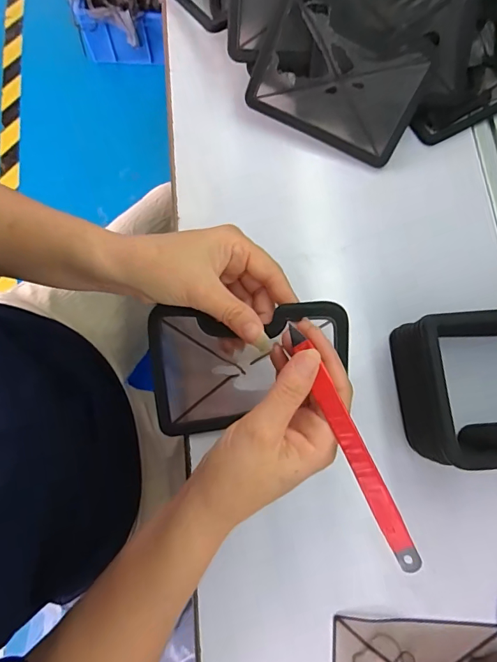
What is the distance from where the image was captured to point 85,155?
4.072ft

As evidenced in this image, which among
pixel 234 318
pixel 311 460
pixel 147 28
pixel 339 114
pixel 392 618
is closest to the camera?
pixel 311 460

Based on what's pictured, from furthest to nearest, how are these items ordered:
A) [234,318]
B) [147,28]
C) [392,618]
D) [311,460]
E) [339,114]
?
[147,28], [339,114], [392,618], [234,318], [311,460]

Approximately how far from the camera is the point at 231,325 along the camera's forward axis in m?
0.279

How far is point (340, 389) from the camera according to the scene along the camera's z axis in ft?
0.804

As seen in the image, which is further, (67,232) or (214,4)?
(214,4)

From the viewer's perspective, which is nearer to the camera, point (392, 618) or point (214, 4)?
point (392, 618)

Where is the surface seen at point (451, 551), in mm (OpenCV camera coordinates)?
(158, 171, 330)

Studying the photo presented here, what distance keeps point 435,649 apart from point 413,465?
0.418ft

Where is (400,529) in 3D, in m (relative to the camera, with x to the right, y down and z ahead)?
(0.080, 0.103, 0.222)

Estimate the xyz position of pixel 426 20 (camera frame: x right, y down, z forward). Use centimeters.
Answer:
(15.5, -26.9, 34.9)

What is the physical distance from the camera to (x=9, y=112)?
1261 millimetres

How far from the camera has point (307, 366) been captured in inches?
9.44

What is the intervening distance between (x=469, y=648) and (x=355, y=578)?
96mm

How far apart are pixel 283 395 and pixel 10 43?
5.428 ft

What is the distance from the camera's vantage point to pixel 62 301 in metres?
0.520

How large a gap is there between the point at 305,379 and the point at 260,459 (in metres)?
0.050

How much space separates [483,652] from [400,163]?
0.407 metres

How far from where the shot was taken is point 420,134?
0.404 meters

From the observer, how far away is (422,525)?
33.1 cm

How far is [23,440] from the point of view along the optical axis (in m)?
0.249

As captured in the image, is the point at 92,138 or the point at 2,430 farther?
the point at 92,138

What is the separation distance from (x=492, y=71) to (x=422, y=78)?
0.137 metres
